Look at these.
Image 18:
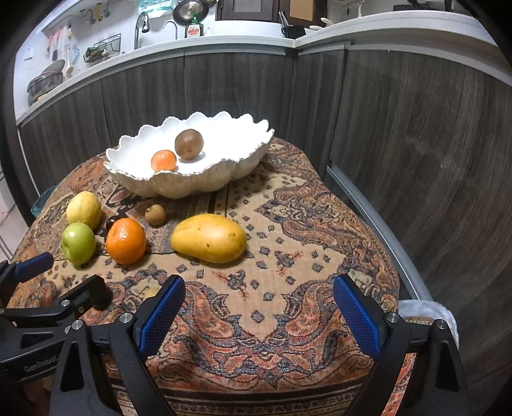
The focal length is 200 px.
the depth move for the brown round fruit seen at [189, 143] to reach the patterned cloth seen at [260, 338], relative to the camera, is closer
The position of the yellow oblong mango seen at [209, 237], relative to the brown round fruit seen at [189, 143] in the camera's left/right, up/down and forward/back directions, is 7.6 centimetres to the right, 14.5 centimetres down and 14.0 centimetres back.
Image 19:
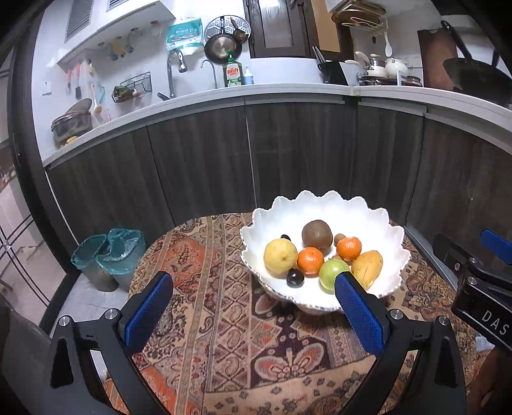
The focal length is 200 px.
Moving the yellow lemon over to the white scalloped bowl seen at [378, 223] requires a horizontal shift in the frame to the right.
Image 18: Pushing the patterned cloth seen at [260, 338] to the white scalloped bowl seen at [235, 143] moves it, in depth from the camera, farther
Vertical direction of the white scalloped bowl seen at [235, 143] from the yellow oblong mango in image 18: up
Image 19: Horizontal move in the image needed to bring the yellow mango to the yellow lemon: left.
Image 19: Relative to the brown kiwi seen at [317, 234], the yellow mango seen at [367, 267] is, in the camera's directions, 6.6 centimetres to the right, 4.7 centimetres down and 6.7 centimetres back.
